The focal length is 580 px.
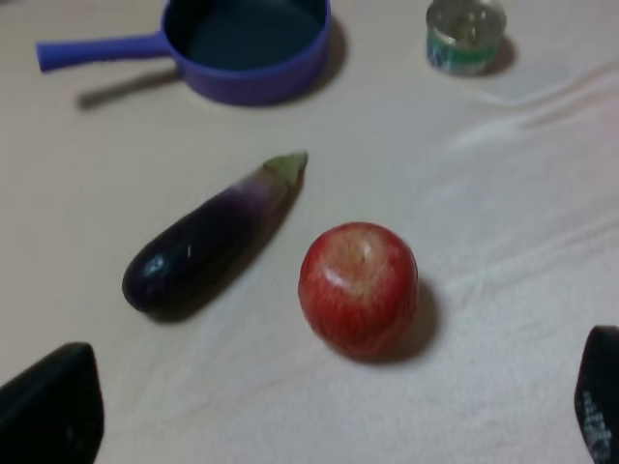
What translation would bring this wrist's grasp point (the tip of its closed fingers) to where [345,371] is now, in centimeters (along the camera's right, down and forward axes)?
(1.6, 5.7, 25.0)

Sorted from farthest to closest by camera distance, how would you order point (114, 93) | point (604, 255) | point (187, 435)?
point (114, 93), point (604, 255), point (187, 435)

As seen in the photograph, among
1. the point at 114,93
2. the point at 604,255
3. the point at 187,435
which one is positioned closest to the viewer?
the point at 187,435

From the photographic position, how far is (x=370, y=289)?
330 millimetres

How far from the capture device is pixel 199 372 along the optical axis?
14.86 inches

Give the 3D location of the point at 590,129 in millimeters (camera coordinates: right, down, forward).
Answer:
(219, -85, 472)

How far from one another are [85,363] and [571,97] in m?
0.474

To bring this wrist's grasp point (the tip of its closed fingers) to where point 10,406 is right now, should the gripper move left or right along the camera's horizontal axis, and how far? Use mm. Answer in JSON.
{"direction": "left", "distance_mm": 53}

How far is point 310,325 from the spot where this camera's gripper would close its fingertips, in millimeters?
236

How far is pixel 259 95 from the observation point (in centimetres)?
48.9

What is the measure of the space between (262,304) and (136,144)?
18.1 cm

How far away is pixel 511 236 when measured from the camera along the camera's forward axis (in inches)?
16.61

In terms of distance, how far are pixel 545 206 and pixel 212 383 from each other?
269 millimetres

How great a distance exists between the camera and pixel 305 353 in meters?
0.381

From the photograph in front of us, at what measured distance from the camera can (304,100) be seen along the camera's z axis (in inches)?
19.69

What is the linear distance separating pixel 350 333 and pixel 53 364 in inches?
9.54

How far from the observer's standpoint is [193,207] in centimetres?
44.5

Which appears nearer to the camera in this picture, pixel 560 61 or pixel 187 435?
pixel 187 435

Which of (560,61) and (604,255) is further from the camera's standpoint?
(560,61)

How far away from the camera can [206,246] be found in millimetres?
384

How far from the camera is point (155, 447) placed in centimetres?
35.5

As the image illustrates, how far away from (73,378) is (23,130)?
44.3 cm

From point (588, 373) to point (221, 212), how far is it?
306 mm

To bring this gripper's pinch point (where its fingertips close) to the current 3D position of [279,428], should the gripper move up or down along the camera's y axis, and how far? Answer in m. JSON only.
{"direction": "down", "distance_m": 0.087}

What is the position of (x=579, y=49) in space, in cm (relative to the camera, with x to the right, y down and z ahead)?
(23.2, -16.3, 52.0)

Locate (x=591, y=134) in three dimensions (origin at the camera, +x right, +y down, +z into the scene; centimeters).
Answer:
(21.8, -8.0, 46.8)
